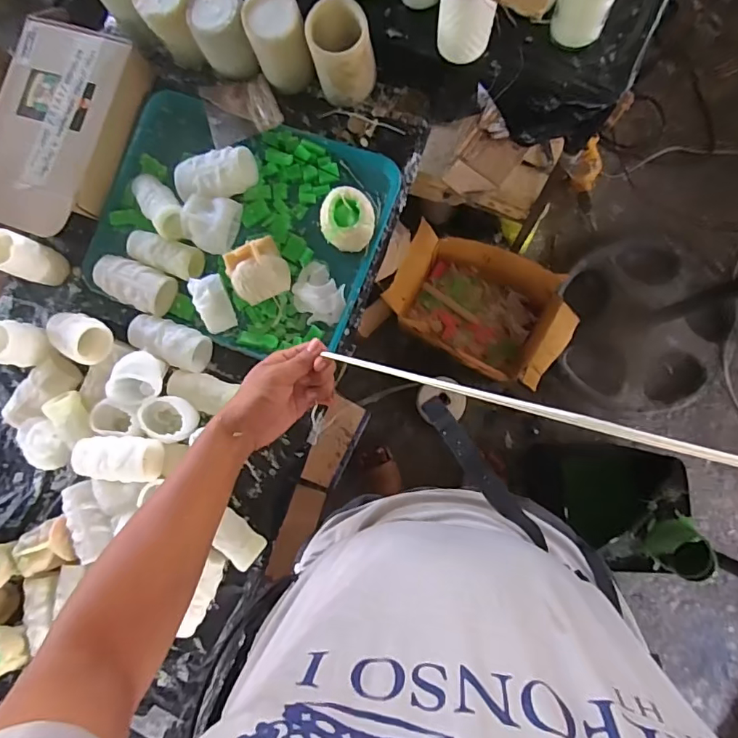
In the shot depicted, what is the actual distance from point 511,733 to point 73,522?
70.0 cm

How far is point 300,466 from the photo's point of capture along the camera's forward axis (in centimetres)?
74.3

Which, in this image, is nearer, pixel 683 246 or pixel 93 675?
pixel 93 675

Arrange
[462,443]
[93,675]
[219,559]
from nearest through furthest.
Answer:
[93,675] → [462,443] → [219,559]

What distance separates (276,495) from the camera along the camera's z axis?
72.5cm

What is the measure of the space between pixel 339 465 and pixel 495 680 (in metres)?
0.983

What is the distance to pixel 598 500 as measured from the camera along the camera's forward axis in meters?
1.289

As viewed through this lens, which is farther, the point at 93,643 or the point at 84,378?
the point at 84,378

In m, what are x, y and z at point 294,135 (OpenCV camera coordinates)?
(-0.115, -0.354, 0.750)

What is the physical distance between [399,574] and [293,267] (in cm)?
50.8

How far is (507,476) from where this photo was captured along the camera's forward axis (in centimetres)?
132.7

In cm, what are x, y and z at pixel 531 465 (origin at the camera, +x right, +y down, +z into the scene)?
(43.5, 26.4, 135.2)

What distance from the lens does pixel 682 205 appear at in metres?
1.379

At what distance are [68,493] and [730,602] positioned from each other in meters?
1.513

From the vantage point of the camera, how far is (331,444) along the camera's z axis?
1.214 metres

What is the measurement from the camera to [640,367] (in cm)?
128.5

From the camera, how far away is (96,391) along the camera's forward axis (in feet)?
2.404

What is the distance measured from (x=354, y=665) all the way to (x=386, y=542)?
146mm

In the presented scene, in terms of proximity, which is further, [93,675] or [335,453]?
[335,453]

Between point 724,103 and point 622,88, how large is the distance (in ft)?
3.929

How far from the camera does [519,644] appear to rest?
285 mm

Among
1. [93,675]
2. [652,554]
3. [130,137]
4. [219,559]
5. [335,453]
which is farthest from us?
[335,453]

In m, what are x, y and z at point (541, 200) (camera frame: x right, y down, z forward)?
(0.346, -0.341, 1.024)
